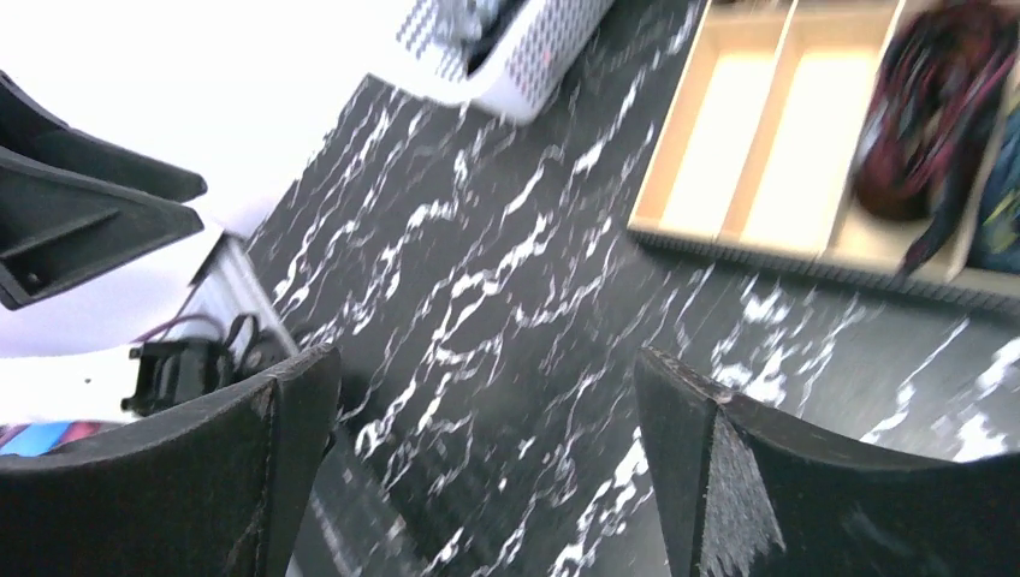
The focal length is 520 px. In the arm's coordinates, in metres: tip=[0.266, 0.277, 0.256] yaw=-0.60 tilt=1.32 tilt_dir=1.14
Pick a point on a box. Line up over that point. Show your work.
Box: pixel (755, 147)
Going straight down, the gripper lands at: (697, 439)
Gap right in the image ≈ 0.072 m
Gap up in the image ≈ 0.174 m
Image right, in the arm's axes = (cos(yaw), sin(yaw)) = (cos(-0.60), sin(-0.60)) = (0.825, -0.565)
Image up, in the arm's axes = (-sin(yaw), cos(yaw)) = (0.565, 0.825)
Move = gap right × image right + gap up × image up = 0.072 × (0.825, -0.565) + 0.174 × (0.565, 0.825) = (0.158, 0.103) m
Goal = tip + move = (0.266, 0.277) + (0.158, 0.103) = (0.424, 0.380) m
Length of the move = √(0.158² + 0.103²) = 0.189 m
Lined up already (within 0.02 m)? 0.189 ≥ 0.02, so no
